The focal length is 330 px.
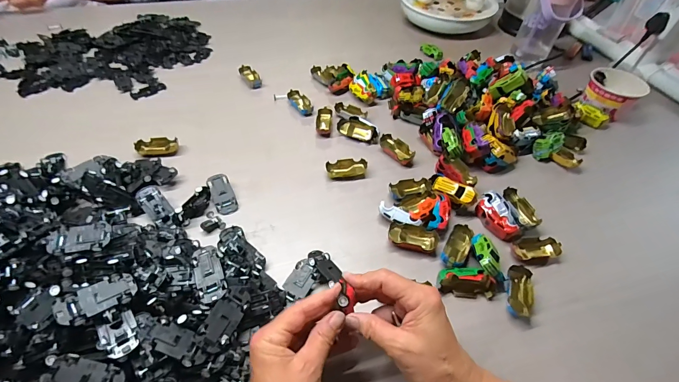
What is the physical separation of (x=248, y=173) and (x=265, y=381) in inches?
13.51

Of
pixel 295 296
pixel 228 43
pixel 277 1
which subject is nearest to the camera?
pixel 295 296

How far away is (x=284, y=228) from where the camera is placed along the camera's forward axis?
1.516 ft

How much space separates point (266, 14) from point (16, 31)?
0.654 m

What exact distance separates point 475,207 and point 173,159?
0.470m

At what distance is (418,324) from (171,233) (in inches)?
12.96

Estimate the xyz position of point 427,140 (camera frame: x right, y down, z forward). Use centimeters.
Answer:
(15.5, -8.8, 58.5)

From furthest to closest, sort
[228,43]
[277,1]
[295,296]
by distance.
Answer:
1. [277,1]
2. [228,43]
3. [295,296]

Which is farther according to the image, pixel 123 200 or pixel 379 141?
pixel 379 141

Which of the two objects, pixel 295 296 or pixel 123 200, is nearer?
pixel 295 296

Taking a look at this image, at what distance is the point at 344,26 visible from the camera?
0.896 meters

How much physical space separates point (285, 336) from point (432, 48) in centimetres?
72.6

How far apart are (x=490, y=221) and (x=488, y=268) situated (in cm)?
9.1

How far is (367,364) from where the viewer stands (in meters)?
0.347

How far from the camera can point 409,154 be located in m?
0.556

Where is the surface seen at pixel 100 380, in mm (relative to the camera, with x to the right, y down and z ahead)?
(-208, 165, 290)

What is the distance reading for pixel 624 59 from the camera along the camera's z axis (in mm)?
759

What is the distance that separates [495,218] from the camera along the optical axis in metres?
0.459

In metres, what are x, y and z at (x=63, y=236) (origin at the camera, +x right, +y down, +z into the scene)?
(-0.307, 0.050, 0.371)

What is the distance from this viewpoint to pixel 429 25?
85.7 cm

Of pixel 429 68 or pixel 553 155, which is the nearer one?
pixel 553 155

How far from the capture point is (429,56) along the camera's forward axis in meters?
0.788

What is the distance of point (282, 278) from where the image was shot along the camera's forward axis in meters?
0.403
